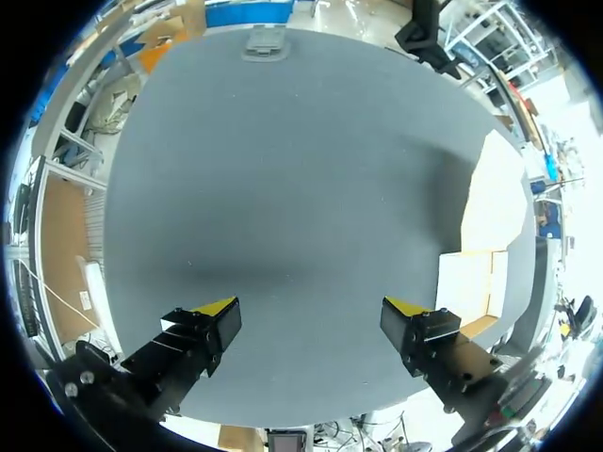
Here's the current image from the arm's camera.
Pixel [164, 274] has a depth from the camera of 0.183 meters.
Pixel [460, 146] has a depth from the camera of 0.282 meters.
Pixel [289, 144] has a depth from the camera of 0.218 meters.
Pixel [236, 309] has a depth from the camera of 0.104 meters.
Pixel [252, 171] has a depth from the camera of 0.209 meters.
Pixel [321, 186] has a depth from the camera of 0.222 meters.
